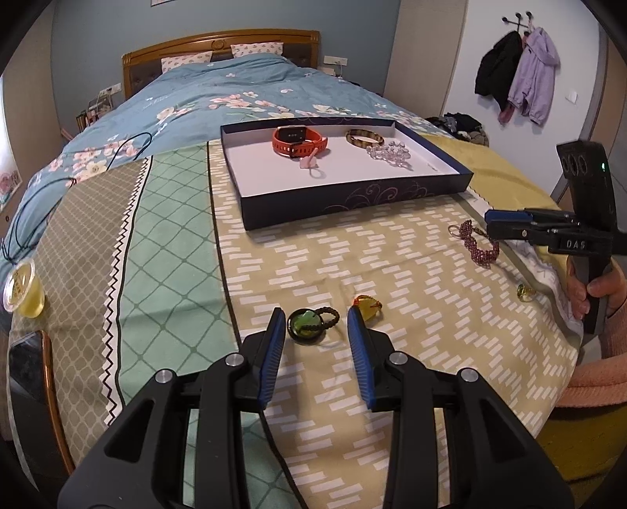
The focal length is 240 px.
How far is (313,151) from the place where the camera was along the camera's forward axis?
0.894 feet

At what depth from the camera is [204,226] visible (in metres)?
0.188

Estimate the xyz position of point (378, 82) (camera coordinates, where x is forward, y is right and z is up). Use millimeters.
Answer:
(2165, 705, 1919)

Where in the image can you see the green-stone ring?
(308,323)

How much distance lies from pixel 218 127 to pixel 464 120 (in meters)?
1.729

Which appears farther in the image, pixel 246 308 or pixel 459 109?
pixel 459 109

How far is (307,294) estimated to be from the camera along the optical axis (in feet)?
0.512

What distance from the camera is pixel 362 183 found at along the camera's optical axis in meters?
0.201

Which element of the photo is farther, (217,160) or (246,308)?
(217,160)

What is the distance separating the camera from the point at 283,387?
0.372 feet

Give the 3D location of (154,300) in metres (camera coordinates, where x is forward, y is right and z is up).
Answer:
(0.134, -0.109, -0.033)

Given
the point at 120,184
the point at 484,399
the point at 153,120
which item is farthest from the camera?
the point at 153,120

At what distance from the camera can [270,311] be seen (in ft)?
0.472

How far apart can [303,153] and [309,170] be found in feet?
0.110

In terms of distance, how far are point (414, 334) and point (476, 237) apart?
6.04 inches

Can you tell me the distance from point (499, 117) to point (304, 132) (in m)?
1.746

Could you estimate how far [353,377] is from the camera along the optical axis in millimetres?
121

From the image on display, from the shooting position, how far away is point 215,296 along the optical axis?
0.476ft
